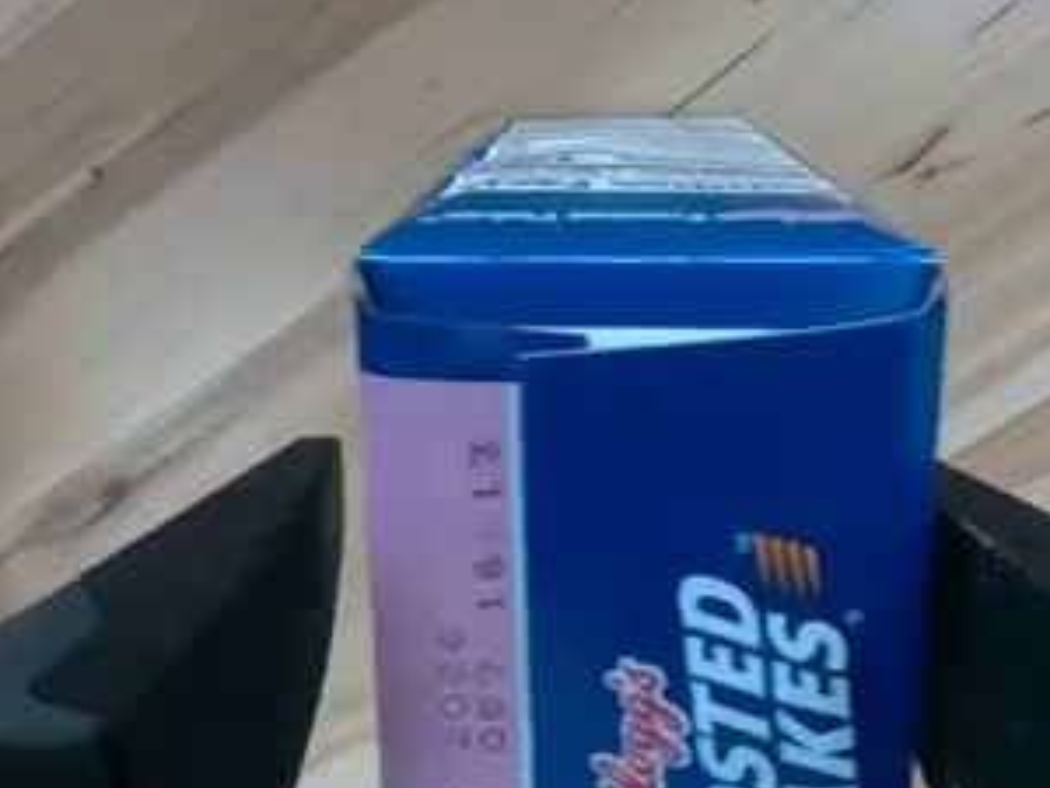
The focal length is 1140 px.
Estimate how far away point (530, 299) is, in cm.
7.3
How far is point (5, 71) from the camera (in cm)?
20.3
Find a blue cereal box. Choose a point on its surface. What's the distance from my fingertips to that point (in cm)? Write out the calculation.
Where the fingertips would meet: pixel (613, 495), depth ≈ 11.0 cm
Blue cereal box: pixel (652, 320), depth ≈ 7.3 cm
Forward = object depth − fingertip depth = 7.3 − 11.0 = -3.7 cm
Right of the fingertips ≈ -0.1 cm
Down from the fingertips ≈ -1.8 cm
Distance = √(forward² + right² + down²) = √((-3.7)² + (-0.1)² + (-1.8)²) = 4.1 cm
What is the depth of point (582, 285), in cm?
7.2
